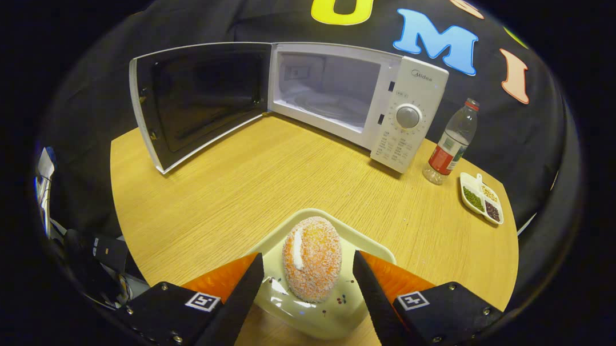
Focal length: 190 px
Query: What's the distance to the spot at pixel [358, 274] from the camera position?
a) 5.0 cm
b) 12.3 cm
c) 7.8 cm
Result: b
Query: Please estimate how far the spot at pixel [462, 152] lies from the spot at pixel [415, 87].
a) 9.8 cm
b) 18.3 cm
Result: b
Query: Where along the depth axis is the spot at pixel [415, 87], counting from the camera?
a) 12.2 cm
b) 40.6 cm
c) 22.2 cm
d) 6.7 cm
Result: c
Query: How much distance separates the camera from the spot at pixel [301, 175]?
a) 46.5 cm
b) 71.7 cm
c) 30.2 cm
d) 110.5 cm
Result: c
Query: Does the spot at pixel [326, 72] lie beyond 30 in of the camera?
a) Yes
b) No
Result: b
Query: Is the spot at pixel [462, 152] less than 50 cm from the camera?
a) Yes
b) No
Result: a
